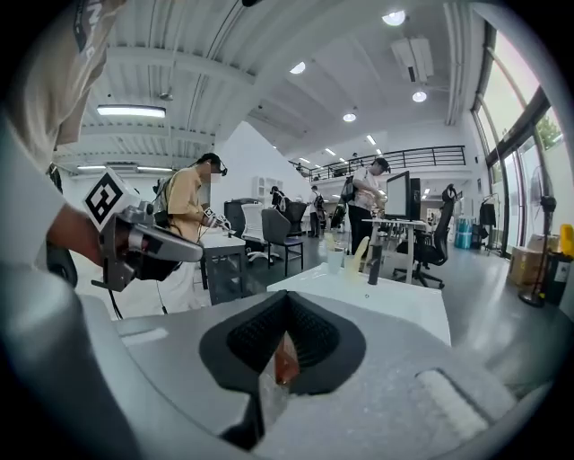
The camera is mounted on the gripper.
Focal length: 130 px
Depth estimate for the point at [330, 115], please. Measure in cm. Leave out the unit.
=> 484
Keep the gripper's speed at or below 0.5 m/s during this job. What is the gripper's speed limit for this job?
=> 0.5 m/s
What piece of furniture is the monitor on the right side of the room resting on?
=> A white desk
If I'm looking through this camera, how far away is the point at [410, 199] (cm)? Leave out the unit.
=> 96
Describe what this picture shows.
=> A fisheye view from a gripper with dark jaws shows a bright, open workspace with desks, office chairs and several people standing at tables.
How far off is the point located at [371, 261] from whoever took this picture (cm)? Leave out the unit.
=> 46
